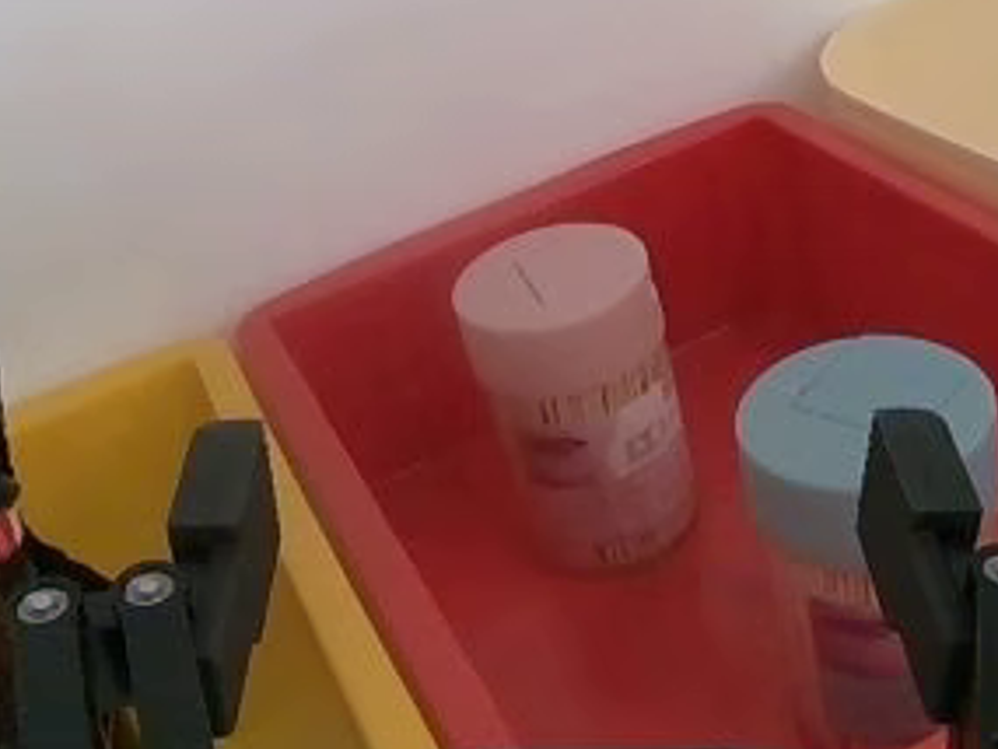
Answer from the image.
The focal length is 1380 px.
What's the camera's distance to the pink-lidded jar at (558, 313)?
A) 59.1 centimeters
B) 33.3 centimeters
B) 33.3 centimeters
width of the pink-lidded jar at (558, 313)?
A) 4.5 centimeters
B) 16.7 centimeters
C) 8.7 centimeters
A) 4.5 centimeters
